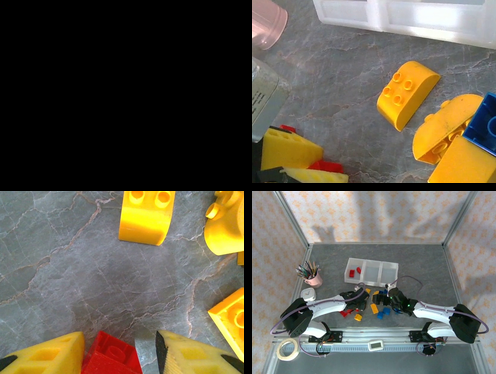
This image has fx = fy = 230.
- distance camera the point at column 277, row 17
- 46.1 cm.
- From where this photo was taken, how far away is the point at column 399, row 173?
- 20.0 cm, roughly.
- Looking at this photo, what's the depth of the point at column 328, row 65?
- 33.2 cm, roughly.
